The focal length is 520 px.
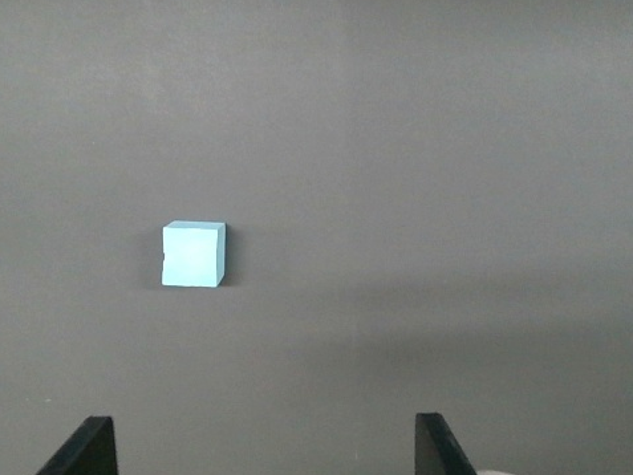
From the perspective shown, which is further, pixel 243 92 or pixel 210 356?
pixel 210 356

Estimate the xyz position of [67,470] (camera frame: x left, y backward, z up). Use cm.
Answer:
(5.9, -11.7, -5.5)

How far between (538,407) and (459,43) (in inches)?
17.72

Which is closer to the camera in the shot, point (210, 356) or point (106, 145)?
point (106, 145)

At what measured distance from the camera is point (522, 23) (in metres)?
0.571

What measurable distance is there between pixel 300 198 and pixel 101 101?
24.4 cm

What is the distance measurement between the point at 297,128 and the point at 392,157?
0.111 meters

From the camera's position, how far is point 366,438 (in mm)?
642

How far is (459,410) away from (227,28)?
0.528 m

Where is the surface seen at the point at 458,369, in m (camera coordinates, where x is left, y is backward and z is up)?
(-0.174, -0.632, -0.163)

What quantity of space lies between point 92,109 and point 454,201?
1.377 ft

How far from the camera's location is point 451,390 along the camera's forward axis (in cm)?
63.6

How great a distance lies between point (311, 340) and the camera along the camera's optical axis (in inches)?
24.30

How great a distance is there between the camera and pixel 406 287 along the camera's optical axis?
612 mm

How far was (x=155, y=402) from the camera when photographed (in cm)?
62.1

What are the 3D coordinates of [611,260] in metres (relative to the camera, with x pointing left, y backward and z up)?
(-0.350, -0.619, -0.028)

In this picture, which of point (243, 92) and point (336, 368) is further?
point (336, 368)

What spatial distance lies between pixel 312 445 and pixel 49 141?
47.7 centimetres

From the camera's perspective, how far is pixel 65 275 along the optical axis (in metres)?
0.591

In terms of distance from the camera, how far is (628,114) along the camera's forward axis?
0.592m

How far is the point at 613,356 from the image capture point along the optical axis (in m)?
0.639
